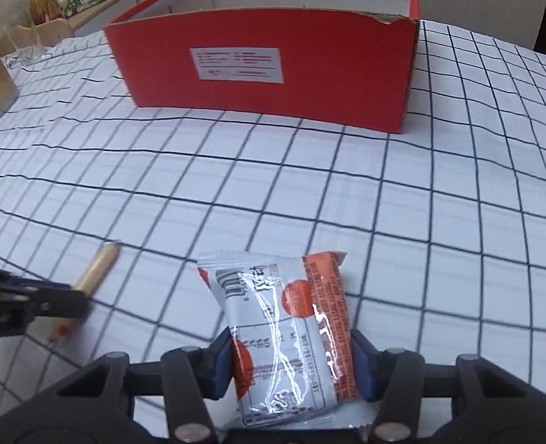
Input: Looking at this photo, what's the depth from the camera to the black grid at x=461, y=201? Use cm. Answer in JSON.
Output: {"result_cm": 22.1}
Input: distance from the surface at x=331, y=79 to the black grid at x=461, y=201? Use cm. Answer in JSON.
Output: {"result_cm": 13.5}
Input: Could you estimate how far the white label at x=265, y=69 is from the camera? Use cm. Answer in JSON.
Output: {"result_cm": 25.7}
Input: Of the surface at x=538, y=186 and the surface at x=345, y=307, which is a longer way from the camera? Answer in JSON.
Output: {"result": "surface at x=538, y=186"}
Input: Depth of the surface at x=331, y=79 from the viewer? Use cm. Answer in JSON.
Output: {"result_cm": 24.5}
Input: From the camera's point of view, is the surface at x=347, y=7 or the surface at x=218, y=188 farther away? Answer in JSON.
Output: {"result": "surface at x=347, y=7"}
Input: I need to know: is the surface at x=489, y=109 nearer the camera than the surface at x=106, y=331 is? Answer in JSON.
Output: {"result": false}
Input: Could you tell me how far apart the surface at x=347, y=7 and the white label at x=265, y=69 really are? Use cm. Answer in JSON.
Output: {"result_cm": 20.8}
